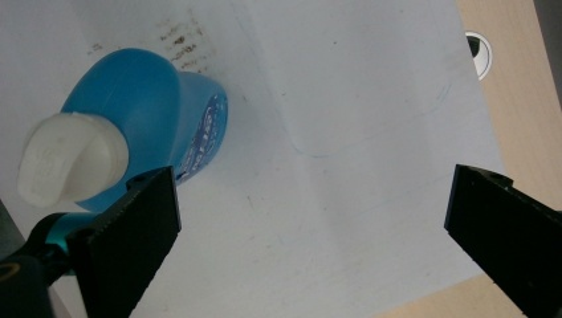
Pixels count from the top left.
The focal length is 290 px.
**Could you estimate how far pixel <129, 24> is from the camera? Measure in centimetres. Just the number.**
27.5

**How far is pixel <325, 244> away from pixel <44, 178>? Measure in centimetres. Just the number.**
26.5

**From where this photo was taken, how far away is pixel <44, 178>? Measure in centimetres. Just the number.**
10.2

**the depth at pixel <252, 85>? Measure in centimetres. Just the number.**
28.7

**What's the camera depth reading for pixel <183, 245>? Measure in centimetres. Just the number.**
31.0

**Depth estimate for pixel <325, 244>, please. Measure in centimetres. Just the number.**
31.4

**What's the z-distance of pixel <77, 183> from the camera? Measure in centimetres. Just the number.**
10.8

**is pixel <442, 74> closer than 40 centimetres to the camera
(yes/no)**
yes

